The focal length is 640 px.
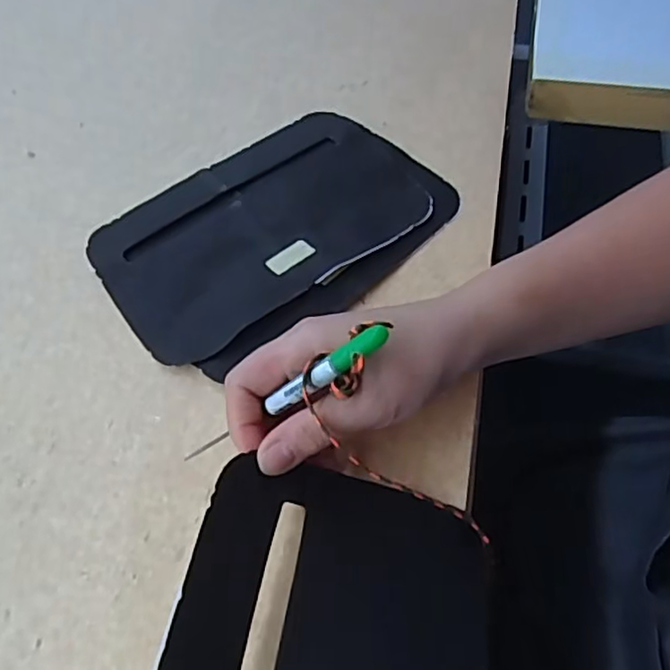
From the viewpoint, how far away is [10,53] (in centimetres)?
50.5

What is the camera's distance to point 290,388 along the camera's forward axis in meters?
0.277

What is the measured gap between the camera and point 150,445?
32.9 centimetres

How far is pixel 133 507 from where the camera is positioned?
12.33 inches

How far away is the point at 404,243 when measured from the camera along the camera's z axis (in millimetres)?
377

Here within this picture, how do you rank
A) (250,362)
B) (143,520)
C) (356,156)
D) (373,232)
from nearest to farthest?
(250,362)
(143,520)
(373,232)
(356,156)

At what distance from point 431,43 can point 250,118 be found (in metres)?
0.155

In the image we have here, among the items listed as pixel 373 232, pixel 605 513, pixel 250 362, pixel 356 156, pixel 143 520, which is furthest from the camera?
pixel 605 513

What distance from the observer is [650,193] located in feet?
1.119

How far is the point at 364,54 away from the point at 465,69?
7.7 cm

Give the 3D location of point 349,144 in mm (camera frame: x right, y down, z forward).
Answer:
(10, -128, 426)

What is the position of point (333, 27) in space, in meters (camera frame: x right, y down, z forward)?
(-0.001, -0.239, 0.493)

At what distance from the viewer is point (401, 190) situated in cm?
39.8

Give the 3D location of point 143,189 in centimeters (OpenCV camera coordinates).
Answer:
(-12.8, -9.8, 42.6)

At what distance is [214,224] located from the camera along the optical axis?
0.394m

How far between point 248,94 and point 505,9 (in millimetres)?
212

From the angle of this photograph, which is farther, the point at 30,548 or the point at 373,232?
the point at 373,232

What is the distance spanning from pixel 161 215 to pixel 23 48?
229 millimetres

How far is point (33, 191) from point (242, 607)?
0.309 metres

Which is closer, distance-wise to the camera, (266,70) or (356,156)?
(356,156)

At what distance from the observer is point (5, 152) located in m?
0.455

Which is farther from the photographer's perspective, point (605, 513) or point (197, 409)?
point (605, 513)

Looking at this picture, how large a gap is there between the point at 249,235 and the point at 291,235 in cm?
2.6
